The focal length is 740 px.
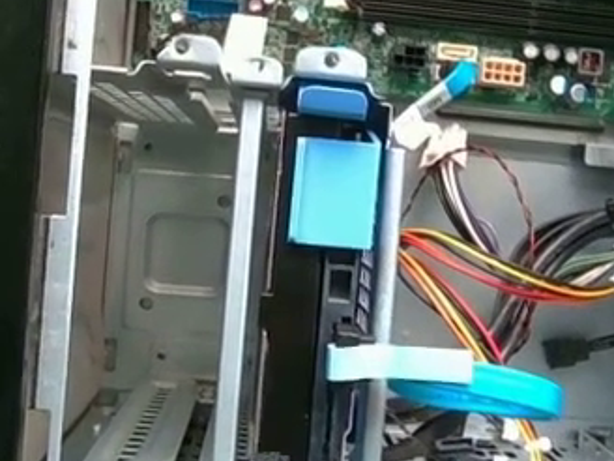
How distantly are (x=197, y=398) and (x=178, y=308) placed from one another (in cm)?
4.4

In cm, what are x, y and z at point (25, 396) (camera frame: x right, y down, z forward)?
(-6.2, 3.7, 16.6)

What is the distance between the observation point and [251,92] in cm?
18.1

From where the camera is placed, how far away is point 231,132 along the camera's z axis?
323 millimetres

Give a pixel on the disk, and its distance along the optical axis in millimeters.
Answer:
(332, 291), 188 millimeters

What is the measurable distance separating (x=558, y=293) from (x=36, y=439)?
183 millimetres

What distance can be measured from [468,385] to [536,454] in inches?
4.08

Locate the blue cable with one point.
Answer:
(472, 390)

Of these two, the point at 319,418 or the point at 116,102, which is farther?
the point at 116,102

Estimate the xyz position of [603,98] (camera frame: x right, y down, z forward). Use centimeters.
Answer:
(13.2, -5.9, 32.4)

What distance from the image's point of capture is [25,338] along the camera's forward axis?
163mm

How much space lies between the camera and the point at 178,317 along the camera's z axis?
333 mm

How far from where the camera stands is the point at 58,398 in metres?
0.170

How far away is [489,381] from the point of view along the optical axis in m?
0.175

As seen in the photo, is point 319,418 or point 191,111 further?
point 191,111

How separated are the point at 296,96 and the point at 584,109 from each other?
0.630ft

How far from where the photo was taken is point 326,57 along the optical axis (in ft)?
0.588

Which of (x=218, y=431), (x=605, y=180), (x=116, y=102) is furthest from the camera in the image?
(x=605, y=180)

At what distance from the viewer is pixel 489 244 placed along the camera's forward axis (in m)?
0.300
